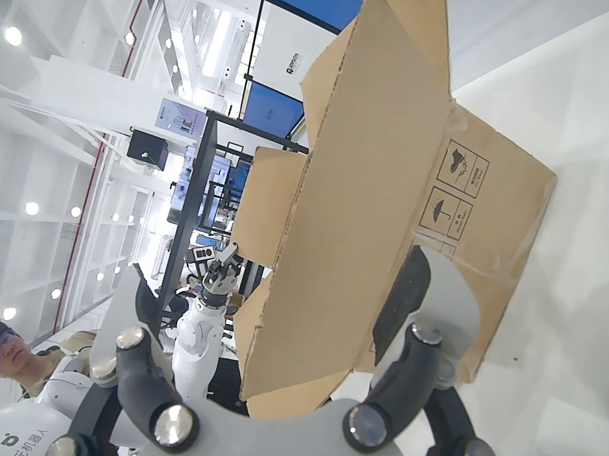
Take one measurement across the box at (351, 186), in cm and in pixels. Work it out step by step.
Actual size ≈ 46.1 cm
Edge pixels: (256, 151), (528, 253)
Apparent size = √((528 - 256)² + (253 - 151)²) = 290 px
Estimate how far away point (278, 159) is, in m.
0.527
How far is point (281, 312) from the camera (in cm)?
16.3
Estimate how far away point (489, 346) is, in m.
0.265
